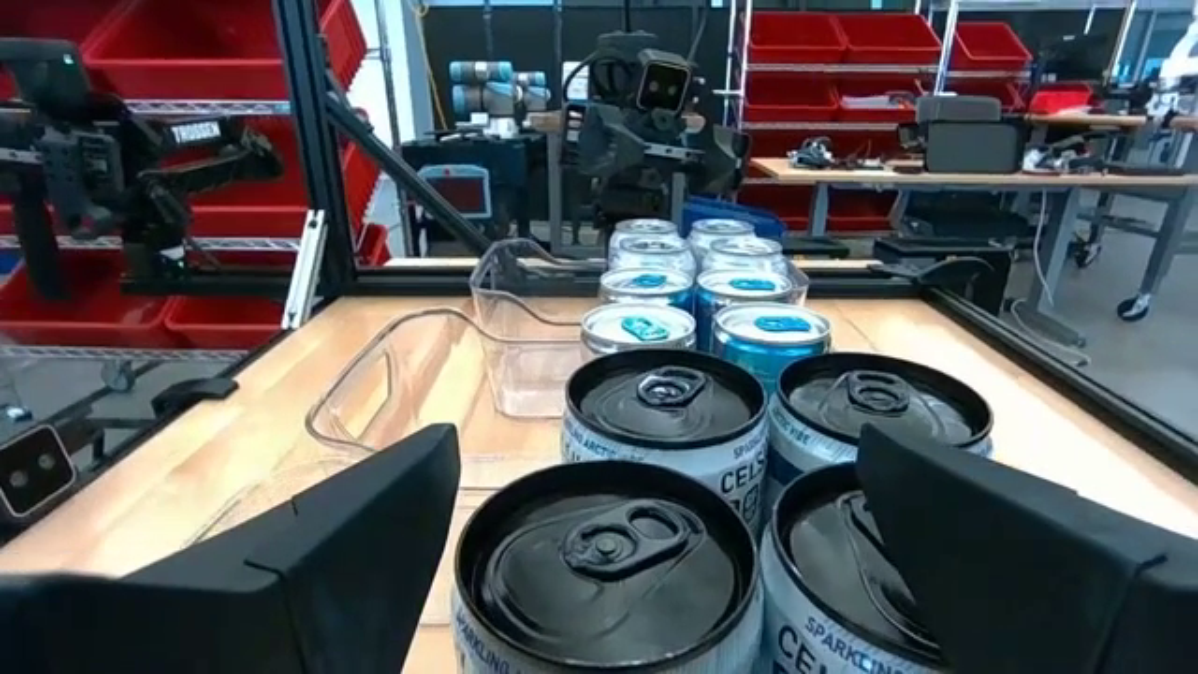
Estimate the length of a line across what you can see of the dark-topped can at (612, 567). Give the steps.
Actual span ≈ 5.8 cm
Edge pixels: (453, 567), (755, 567)
Span in the image = 755 - 453 = 302 px
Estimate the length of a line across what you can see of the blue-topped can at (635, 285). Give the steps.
Actual span ≈ 5.0 cm
Edge pixels: (601, 282), (691, 292)
Span in the image = sqrt((691 - 601)^2 + (292 - 282)^2) = 91 px
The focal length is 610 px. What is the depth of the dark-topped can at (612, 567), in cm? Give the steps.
Depth = focal length * actual span / span in the image = 610 * 5.8 / 302 = 11.7 cm
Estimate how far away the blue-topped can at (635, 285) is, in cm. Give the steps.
Depth = focal length * actual span / span in the image = 610 * 5.0 / 91 = 33.5 cm
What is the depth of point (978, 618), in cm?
7.6
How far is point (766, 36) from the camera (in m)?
3.983
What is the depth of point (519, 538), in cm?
12.3
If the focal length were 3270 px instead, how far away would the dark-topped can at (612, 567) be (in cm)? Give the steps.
Depth = focal length * actual span / span in the image = 3270 * 5.8 / 302 = 62.8 cm
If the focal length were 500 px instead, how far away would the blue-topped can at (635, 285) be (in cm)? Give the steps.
Depth = focal length * actual span / span in the image = 500 * 5.0 / 91 = 27.5 cm
